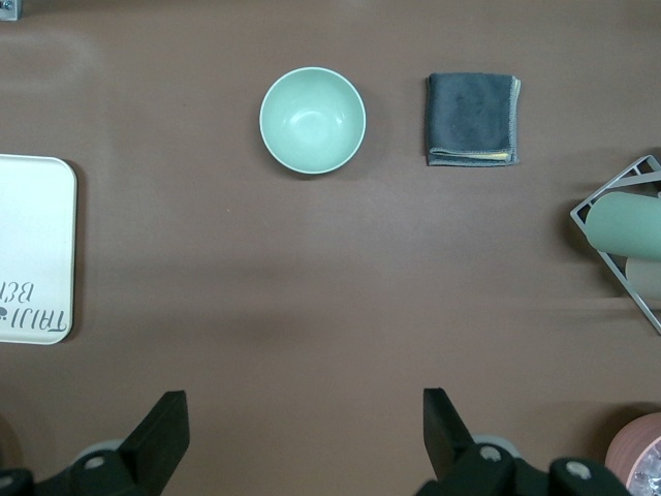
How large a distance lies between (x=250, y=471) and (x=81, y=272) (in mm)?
380

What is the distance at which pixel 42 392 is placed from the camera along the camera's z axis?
581 mm

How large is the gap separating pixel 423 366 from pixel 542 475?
488 mm

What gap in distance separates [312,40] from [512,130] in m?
0.304

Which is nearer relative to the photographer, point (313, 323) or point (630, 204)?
point (630, 204)

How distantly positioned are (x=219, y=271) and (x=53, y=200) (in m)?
0.257

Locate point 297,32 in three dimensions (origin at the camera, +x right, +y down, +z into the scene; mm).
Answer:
(-49, -303, 554)

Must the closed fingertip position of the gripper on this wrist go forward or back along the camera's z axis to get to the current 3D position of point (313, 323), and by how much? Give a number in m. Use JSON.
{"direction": "forward", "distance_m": 0.407}

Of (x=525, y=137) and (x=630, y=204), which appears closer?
(x=630, y=204)

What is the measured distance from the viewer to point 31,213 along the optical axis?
56.5 centimetres

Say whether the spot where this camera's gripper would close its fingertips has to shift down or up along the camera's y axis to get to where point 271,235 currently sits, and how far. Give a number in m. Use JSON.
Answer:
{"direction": "up", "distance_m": 0.080}

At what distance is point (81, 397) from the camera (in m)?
0.580

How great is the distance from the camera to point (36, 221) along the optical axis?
566mm

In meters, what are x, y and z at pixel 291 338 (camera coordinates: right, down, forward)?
(-0.059, 0.127, 0.572)

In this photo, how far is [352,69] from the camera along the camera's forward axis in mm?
556

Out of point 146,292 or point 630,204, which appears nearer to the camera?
point 630,204

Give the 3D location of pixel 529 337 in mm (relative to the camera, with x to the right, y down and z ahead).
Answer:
(281, 125, 568)

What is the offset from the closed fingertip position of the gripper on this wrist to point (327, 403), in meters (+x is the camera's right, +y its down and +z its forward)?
(0.003, 0.162, 0.412)

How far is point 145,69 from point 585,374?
2.502 feet

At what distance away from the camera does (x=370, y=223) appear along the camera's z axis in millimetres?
564

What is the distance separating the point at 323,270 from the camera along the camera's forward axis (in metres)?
0.568

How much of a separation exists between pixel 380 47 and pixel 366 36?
0.081 ft

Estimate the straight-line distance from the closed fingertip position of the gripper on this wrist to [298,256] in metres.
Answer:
0.408

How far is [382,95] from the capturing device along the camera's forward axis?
55.7cm

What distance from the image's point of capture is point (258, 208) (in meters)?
0.565
